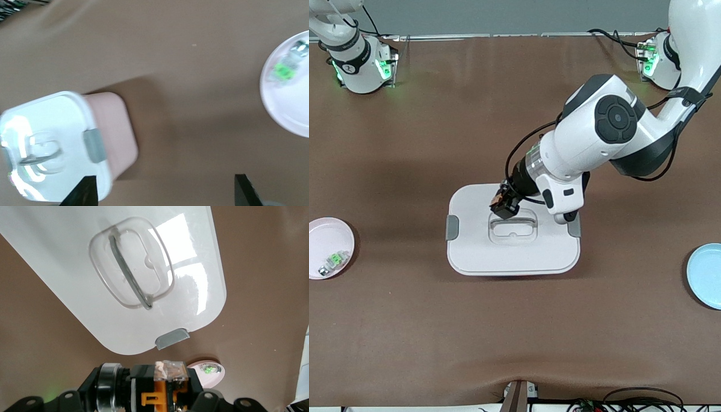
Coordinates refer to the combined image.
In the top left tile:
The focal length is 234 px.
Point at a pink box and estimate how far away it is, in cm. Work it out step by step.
Location: (111, 129)
Opposite edges: (102, 93), (127, 168)
Span in the image = √((127 − 102)² + (168 − 93)²) = 79 px
True span ≈ 18.7 cm
Distance = focal length × true span ÷ span in the image = 234 × 18.7 ÷ 79 = 55.4 cm
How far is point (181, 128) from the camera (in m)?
0.530
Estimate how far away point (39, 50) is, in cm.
69.7
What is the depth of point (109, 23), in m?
0.565
